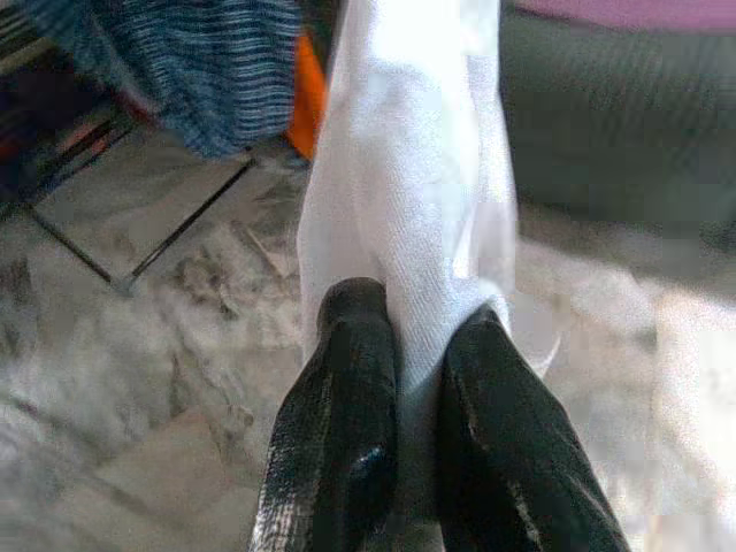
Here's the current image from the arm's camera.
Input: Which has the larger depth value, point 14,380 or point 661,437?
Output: Probably point 14,380.
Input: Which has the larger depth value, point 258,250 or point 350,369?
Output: Probably point 258,250.
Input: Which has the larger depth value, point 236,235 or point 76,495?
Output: Probably point 236,235.
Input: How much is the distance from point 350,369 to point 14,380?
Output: Straight line: 1308 mm.
